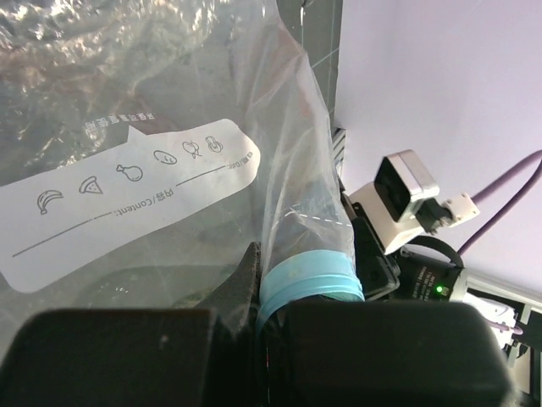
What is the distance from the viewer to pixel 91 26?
200mm

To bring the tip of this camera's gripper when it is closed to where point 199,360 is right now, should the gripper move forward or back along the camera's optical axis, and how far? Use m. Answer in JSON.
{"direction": "back", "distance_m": 0.115}

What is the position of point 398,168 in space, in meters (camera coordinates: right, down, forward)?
(0.088, -0.026, 0.230)

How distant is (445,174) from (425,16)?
30.1 centimetres

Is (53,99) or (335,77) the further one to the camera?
(335,77)

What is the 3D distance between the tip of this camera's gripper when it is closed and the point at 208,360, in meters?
0.11

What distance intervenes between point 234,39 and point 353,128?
1.578 feet

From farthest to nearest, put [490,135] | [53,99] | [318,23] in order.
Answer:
1. [490,135]
2. [318,23]
3. [53,99]

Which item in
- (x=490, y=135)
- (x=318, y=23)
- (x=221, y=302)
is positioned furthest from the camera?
(x=490, y=135)

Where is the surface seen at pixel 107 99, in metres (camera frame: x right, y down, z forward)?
(-0.110, -0.071, 0.222)

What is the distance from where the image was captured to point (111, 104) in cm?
22.5

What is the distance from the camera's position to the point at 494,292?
29.42 inches

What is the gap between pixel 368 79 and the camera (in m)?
0.63

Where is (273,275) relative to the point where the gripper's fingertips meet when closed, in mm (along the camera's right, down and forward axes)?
(4, 2, -51)

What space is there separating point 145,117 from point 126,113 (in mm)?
14

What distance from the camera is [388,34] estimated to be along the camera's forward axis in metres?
0.56

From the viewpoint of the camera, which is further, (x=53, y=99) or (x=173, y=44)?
(x=173, y=44)

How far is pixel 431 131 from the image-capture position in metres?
0.63

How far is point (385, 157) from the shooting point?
0.777 ft

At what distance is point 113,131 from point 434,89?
0.55 meters

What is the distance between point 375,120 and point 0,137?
632mm

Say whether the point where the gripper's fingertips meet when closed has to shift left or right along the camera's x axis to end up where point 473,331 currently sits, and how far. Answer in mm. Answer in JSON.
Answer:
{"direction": "right", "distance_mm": 23}

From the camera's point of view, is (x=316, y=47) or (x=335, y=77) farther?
(x=335, y=77)

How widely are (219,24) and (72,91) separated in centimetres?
13.4

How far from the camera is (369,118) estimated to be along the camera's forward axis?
2.226 ft

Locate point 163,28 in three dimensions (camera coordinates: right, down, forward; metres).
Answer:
(-0.079, -0.128, 0.240)

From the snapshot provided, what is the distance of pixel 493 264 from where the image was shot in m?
0.75
